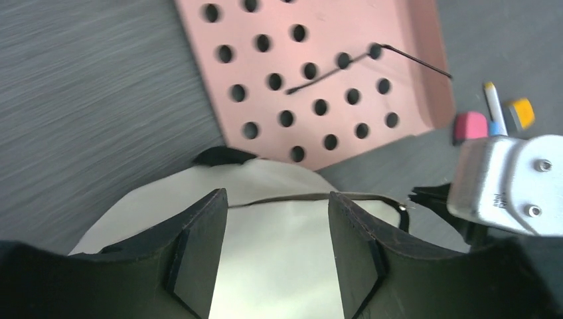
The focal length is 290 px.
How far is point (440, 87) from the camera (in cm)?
34.2
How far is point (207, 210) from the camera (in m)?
0.111
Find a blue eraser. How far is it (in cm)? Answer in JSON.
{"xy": [493, 125], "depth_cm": 44.2}
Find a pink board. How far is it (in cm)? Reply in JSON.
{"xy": [311, 129], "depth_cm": 33.7}
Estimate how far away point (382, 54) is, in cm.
34.5
